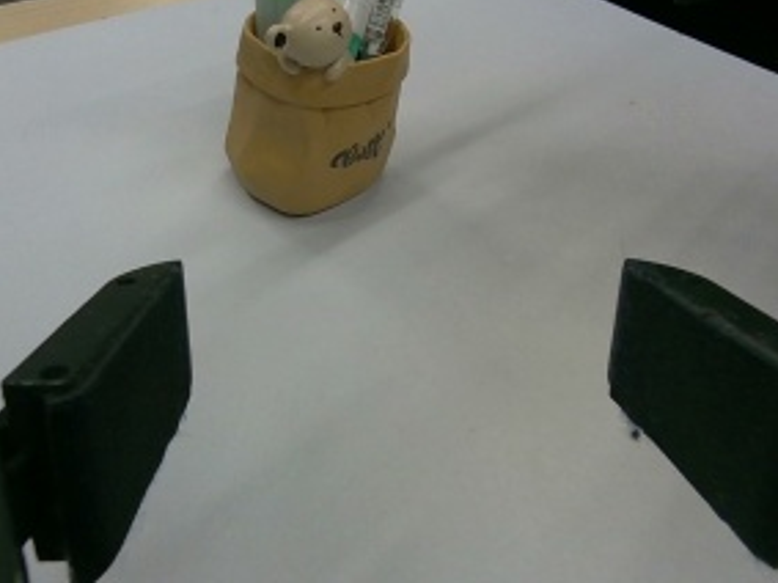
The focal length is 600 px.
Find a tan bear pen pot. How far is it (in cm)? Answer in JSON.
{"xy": [312, 122], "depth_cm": 25.2}
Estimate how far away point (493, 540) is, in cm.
19.2
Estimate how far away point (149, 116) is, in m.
0.332
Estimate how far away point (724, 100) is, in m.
0.434
